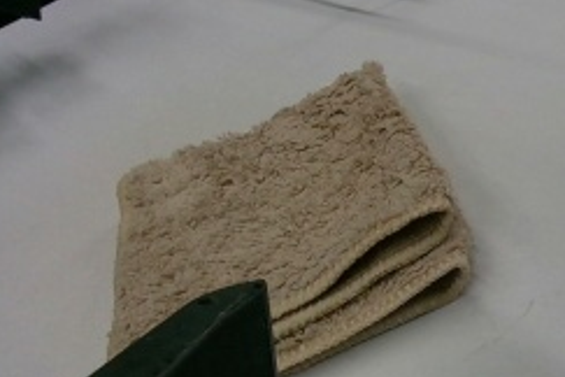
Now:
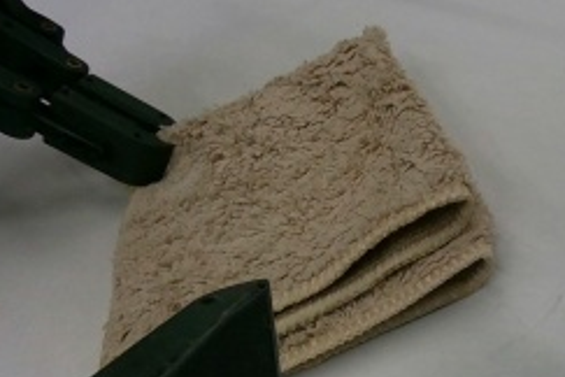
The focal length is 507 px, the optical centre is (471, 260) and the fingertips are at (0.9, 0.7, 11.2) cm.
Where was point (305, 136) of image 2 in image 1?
[304, 157]
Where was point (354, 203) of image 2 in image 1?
[347, 217]
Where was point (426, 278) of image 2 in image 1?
[406, 286]
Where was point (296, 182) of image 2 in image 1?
[293, 199]
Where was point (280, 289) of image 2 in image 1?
[277, 298]
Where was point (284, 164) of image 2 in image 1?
[283, 183]
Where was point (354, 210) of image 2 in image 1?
[347, 223]
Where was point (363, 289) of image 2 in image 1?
[351, 296]
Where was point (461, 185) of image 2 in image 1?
[442, 196]
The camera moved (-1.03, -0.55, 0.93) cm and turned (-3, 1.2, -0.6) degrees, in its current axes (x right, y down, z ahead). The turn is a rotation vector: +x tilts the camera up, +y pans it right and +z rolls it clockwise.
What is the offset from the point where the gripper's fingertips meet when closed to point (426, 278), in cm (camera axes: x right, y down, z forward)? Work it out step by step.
Match in image 1: (406, 286)
Lens distortion: small
With the camera's turn undone = (406, 286) rotated by (3, -1.2, 0.6) degrees = (395, 259)
Shift in x = 395 − 426 = -31 px
Pixels from centre = 395 − 471 = -76 px
Depth = (focal length × move right − pixels from centre × move ahead) / shift = (507 × (-1.03) − (-76) × 0.93) / (-31) = (-522.21 − (-70.68)) / (-31) = -451.53 / (-31) = 14.6 cm
Right of the camera = (x − centre x) × depth / focal length = (426 − 471) × 14.6 / 507 = -1.3 cm
Down from the camera = (y − centre y) × depth / focal length = (278 − 260) × 14.6 / 507 = 0.5 cm
From the fingertips = (right, down, depth) − fingertips = (-1.3, 0.5, 14.6) − (0.9, 0.7, 11.2) = (-2.2, -0.2, 3.4) cm
Between the fingers? no
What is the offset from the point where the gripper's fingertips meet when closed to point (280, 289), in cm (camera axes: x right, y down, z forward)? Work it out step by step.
Match in image 1: (277, 298)
Lens distortion: small
With the camera's turn undone = (277, 298) rotated by (3, -1.2, 0.6) degrees = (265, 269)
Shift in y = 269 − 289 = -20 px
Pixels from centre = 269 − 260 = 9 px
Depth = (focal length × move down − pixels from centre × move ahead) / shift = (507 × (-0.55) − 9 × 0.93) / (-20) = (-278.85 − 8.37) / (-20) = -287.22 / (-20) = 14.4 cm
Right of the camera = (x − centre x) × depth / focal length = (280 − 471) × 14.4 / 507 = -5.4 cm
Down from the camera = (y − centre y) × depth / focal length = (289 − 260) × 14.4 / 507 = 0.8 cm
From the fingertips = (right, down, depth) − fingertips = (-5.4, 0.8, 14.4) − (0.9, 0.7, 11.2) = (-6.3, 0.1, 3.2) cm
Between the fingers? no
